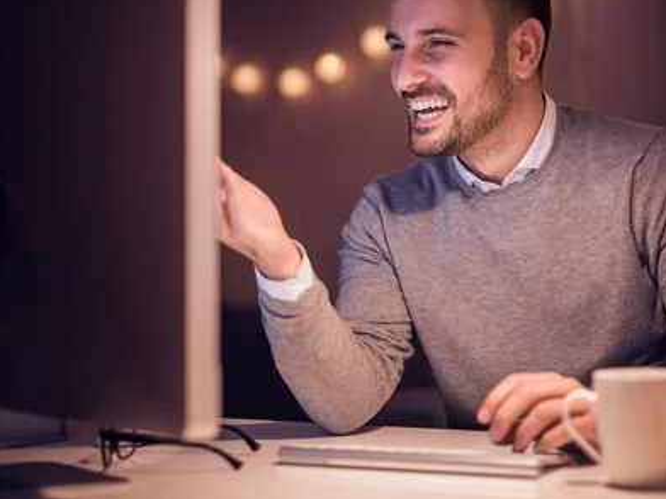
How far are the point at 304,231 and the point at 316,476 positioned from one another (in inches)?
57.4

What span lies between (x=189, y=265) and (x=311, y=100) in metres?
1.83

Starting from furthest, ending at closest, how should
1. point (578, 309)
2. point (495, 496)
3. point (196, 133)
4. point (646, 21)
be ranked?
point (646, 21) → point (578, 309) → point (495, 496) → point (196, 133)

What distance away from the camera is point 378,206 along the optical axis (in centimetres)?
225

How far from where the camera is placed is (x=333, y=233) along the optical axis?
272 cm

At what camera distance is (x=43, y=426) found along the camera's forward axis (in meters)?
1.61

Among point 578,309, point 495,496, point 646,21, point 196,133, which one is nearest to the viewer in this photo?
point 196,133

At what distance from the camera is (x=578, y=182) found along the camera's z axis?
6.78ft

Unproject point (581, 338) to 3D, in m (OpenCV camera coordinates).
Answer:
(0.46, 0.16, 2.04)

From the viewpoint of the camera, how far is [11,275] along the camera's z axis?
1.21 metres

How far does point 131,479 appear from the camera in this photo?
4.34 feet

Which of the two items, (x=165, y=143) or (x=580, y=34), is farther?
(x=580, y=34)

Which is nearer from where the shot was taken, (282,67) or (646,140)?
(646,140)

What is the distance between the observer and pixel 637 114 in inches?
99.3

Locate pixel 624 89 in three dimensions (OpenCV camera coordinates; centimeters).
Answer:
(67, -37, 253)

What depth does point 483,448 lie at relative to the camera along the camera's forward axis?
145 cm

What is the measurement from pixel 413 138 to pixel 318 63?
56 cm

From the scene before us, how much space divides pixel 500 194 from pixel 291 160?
75cm

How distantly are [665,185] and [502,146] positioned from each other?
0.36m

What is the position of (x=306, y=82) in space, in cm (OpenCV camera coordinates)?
(-6, -41, 271)

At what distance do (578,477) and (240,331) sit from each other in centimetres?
159

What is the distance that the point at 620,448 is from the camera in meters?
1.19

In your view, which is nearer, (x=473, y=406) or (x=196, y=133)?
(x=196, y=133)
